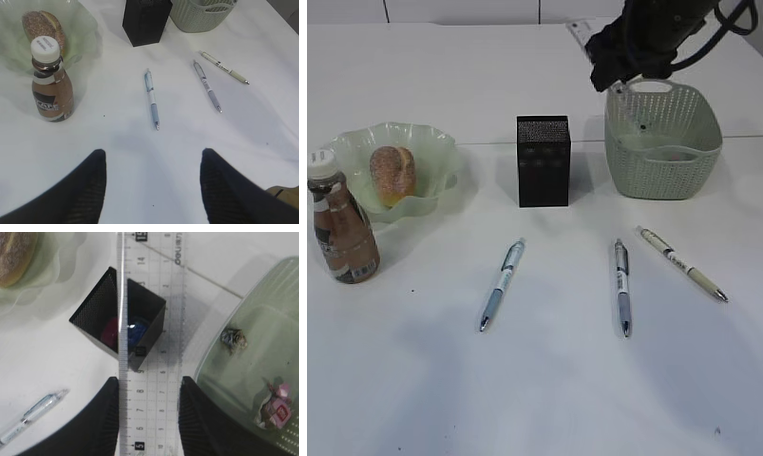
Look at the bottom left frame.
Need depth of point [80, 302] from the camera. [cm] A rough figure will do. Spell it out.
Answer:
Thirty-five centimetres
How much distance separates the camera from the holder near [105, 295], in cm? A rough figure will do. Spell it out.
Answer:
Twenty-six centimetres
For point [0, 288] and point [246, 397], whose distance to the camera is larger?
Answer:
Point [0, 288]
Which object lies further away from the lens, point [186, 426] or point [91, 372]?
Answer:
Point [91, 372]
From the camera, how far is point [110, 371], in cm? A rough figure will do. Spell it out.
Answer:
Thirty-two centimetres
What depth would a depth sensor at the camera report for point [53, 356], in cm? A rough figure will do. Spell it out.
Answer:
Thirty-three centimetres
